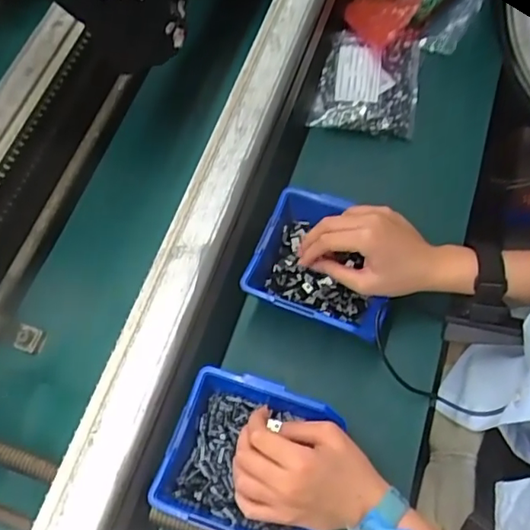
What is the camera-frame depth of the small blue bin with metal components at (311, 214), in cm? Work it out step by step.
Opposite edges: (250, 260), (386, 312)
Real size across the line of sight ≈ 14.2 cm
Size in the image = √((386 − 250)² + (312 − 260)²) = 146 px
Focal length ≈ 560 px
Distance from the camera = focal length × real size / size in the image = 560 × 14.2 / 146 = 54.5 cm
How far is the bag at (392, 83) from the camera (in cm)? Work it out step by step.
Opposite edges: (319, 77), (418, 91)
Real size across the line of sight ≈ 11.7 cm
Size in the image = √((418 − 319)² + (91 − 77)²) = 100 px
Distance from the camera = focal length × real size / size in the image = 560 × 11.7 / 100 = 65.5 cm
